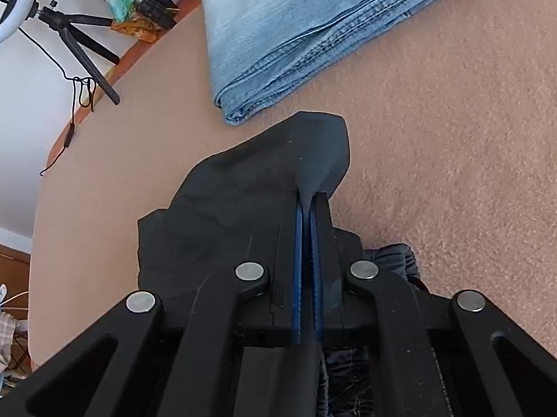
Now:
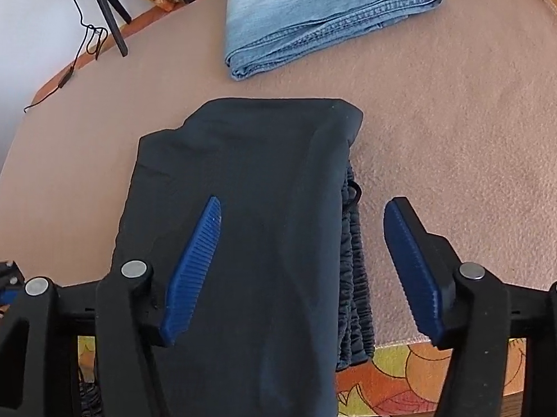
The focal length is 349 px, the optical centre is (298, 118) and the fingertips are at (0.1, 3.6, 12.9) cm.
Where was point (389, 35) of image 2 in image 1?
[422, 24]
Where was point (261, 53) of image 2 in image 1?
[256, 85]
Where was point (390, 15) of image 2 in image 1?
out of view
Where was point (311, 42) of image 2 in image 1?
[318, 58]
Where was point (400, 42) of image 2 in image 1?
[441, 33]
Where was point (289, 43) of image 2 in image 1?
[290, 66]
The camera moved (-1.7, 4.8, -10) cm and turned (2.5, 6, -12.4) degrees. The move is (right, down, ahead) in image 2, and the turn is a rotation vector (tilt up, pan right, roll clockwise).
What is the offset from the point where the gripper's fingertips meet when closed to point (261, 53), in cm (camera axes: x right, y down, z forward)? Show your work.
Match in image 1: (256, 85)
Lens distortion: small
With the camera's turn undone = (256, 85) rotated by (-2.5, -6, 12.4) degrees = (225, 87)
Disparity in x = 225 - 261 = -36 px
Pixels from centre = 225 - 298 = -73 px
Depth = (focal length · move right - pixels from centre · move ahead) / disparity = (349 · (-1.7) - (-73) · (-10)) / (-36) = (-593.3 - 730) / (-36) = -1323.3 / (-36) = 36.8 cm
Right of the camera ≈ -3.9 cm
Down from the camera ≈ -7.0 cm
From the fingertips = (right, down, depth) - fingertips = (-3.9, -7.0, 36.8) - (0.1, 3.6, 12.9) = (-4.0, -10.6, 23.9) cm
If I closed now, would that point be between the fingertips? no
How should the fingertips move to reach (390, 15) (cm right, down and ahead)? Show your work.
Match in image 1: out of view, so can't triangulate
Depth by eye ≈ 33.8 cm
Right of the camera ≈ 9.5 cm
Down from the camera ≈ -10.5 cm
From the fingertips = (right, down, depth) - fingertips = (9.5, -10.5, 33.8) - (0.1, 3.6, 12.9) = (9.4, -14.1, 20.9) cm
If I closed now, would that point be between the fingertips? no
